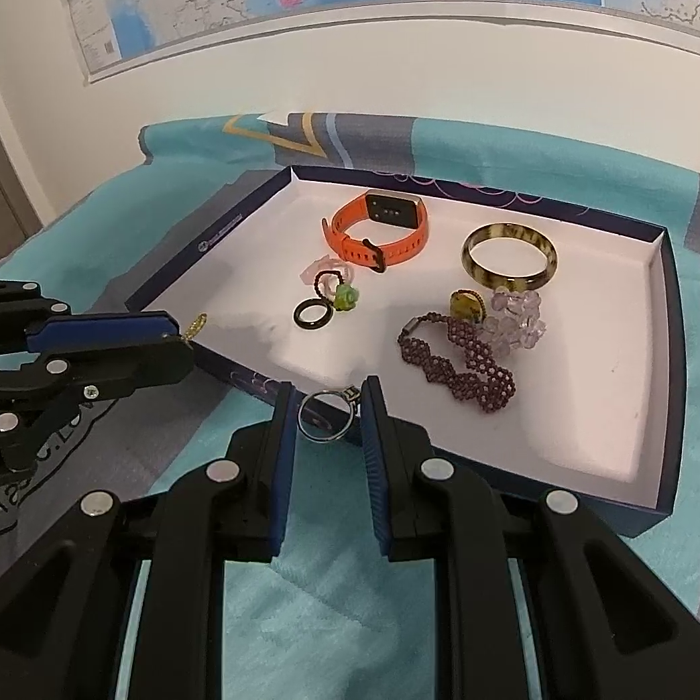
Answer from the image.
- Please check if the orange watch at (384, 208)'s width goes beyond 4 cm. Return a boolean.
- True
